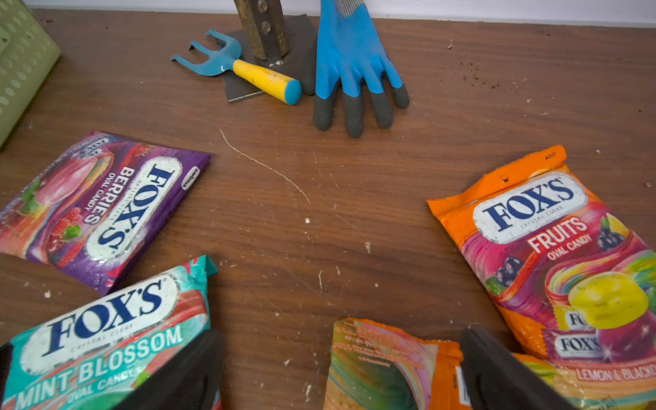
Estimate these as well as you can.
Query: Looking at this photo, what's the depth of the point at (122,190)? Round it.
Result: I'd estimate 9 inches.
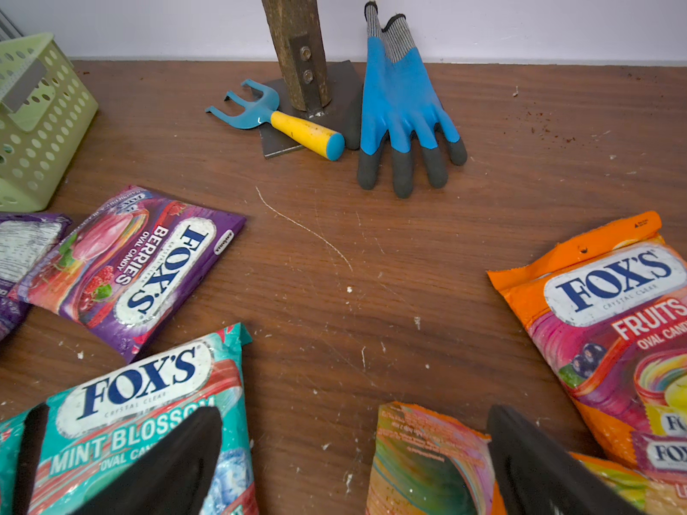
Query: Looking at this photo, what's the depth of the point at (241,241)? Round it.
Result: I'd estimate 11 inches.
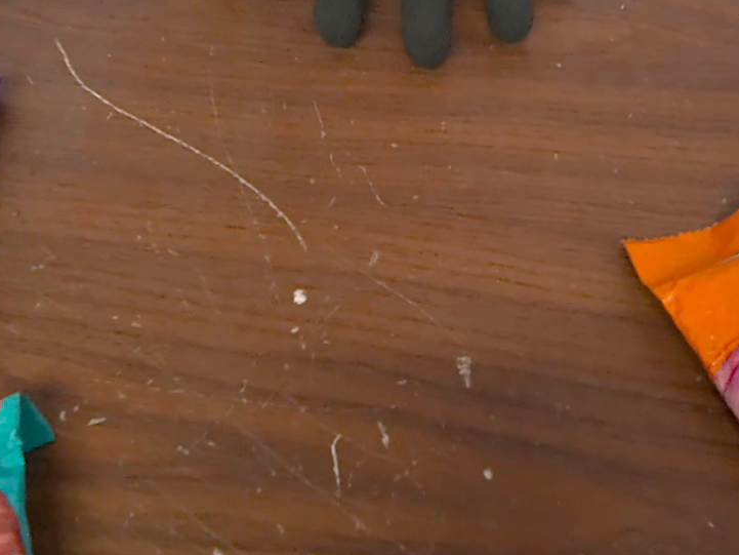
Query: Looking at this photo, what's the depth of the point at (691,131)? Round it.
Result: I'd estimate 10 inches.
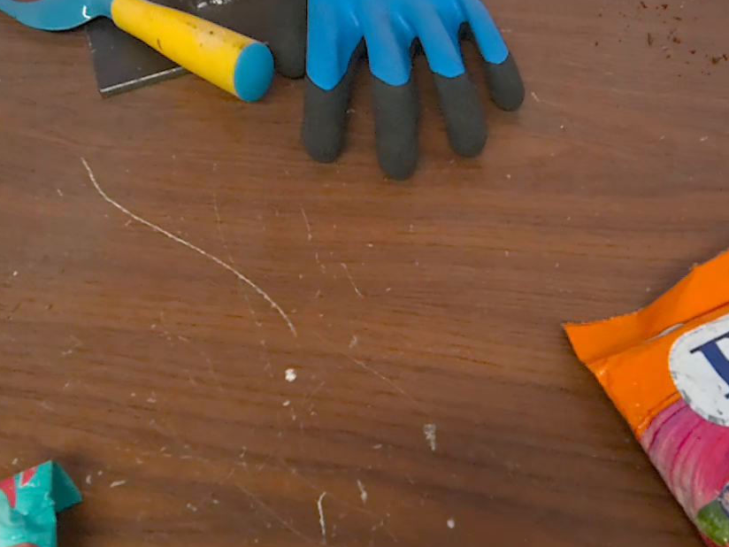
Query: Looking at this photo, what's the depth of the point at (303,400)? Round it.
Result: I'd estimate 9 inches.
